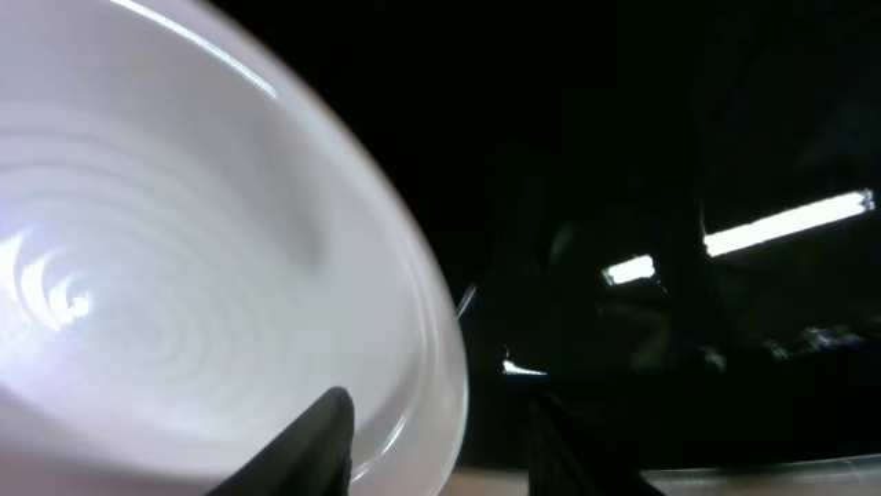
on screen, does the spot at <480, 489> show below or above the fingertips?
below
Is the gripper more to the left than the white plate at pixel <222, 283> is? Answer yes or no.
no
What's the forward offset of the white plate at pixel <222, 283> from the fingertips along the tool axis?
1.4 inches
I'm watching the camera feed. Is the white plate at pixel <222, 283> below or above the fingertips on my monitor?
above
